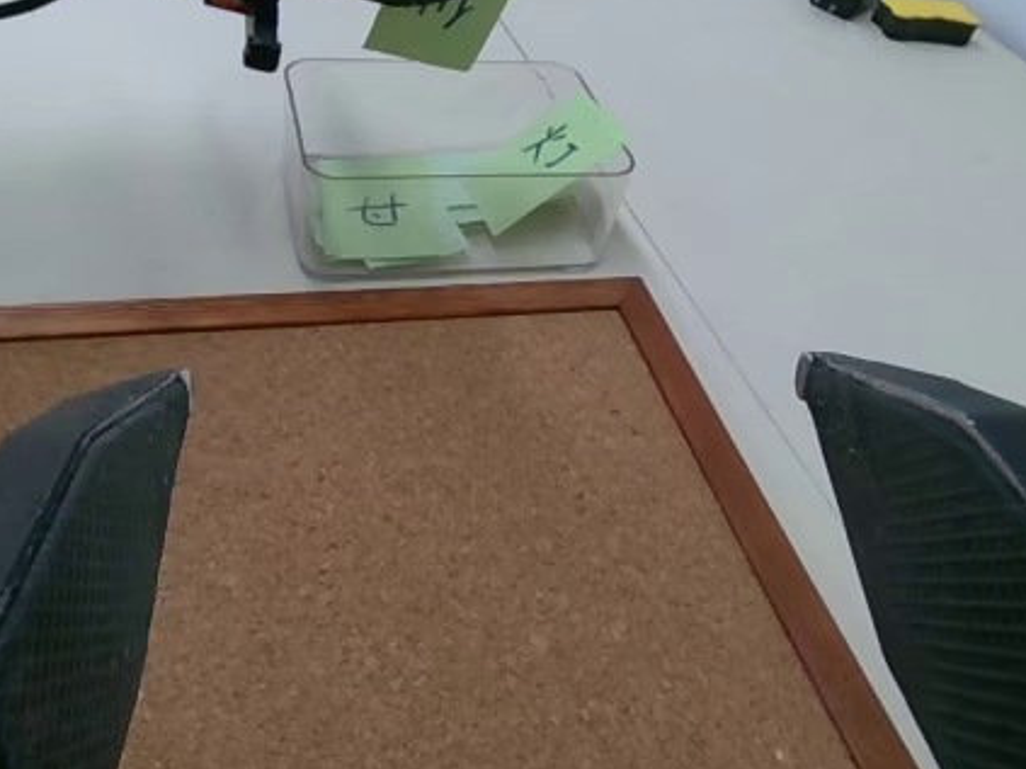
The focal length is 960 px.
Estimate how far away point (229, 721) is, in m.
0.258
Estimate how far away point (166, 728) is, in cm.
25.5
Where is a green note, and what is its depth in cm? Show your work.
Position in the image: (578, 134)
Edge pixels: (479, 207), (609, 114)
Size in the image = sqrt((609 - 479)**2 + (207 - 114)**2) = 160 px
True size ~ 7.6 cm
Depth = focal length * true size / size in the image = 960 * 7.6 / 160 = 45.6 cm
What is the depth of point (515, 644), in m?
0.287
